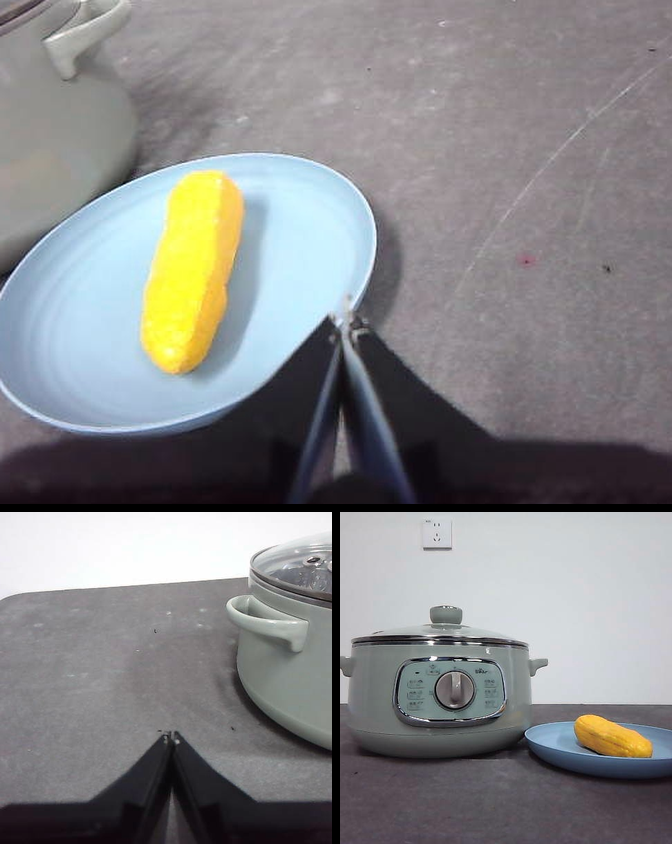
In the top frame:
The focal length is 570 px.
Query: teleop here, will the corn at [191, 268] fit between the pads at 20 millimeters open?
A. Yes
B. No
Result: B
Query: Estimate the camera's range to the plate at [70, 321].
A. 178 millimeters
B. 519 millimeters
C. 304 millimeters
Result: C
